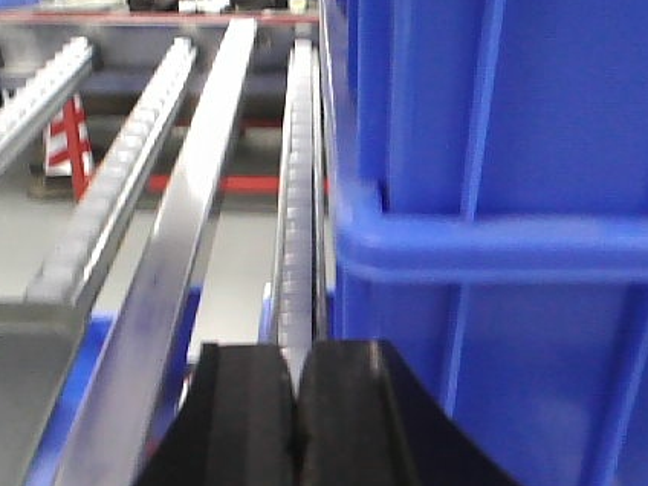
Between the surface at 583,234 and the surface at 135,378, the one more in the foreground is the surface at 583,234.
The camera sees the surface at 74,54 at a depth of 1029 millimetres.
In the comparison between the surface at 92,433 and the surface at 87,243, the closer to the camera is the surface at 92,433.
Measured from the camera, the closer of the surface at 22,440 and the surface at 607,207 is the surface at 607,207.
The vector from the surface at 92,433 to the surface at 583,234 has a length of 241 millimetres.
